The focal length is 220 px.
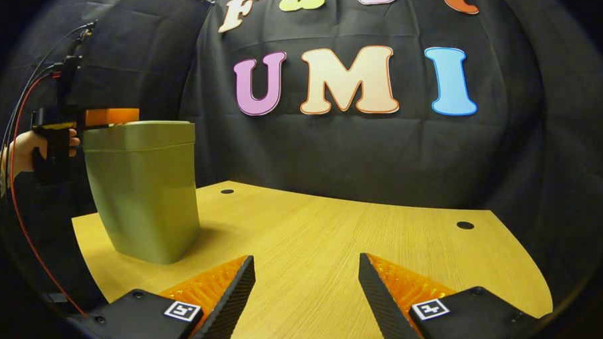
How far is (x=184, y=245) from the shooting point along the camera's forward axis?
36.9 cm

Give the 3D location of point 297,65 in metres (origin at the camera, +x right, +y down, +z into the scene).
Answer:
(-0.016, -0.456, 0.761)

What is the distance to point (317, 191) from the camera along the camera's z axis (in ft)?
2.693

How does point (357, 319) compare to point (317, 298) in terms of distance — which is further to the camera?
point (317, 298)

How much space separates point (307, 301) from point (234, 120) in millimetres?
899

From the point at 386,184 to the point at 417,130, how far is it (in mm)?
231

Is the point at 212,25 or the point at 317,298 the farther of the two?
the point at 212,25

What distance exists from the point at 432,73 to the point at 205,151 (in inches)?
43.05

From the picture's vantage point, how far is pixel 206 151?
1.079 meters

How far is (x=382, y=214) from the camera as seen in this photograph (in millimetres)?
591

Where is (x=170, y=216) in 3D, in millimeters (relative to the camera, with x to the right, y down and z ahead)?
(-232, 92, 328)

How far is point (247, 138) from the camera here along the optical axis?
936 mm

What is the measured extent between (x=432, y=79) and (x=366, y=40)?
27.6 cm

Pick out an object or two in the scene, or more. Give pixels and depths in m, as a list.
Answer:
- pale wooden table (315, 264): 0.360 m

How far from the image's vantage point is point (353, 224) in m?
0.534

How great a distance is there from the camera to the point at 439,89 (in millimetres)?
555

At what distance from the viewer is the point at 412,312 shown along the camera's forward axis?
0.205 ft

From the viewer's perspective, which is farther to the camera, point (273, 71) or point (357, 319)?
point (273, 71)
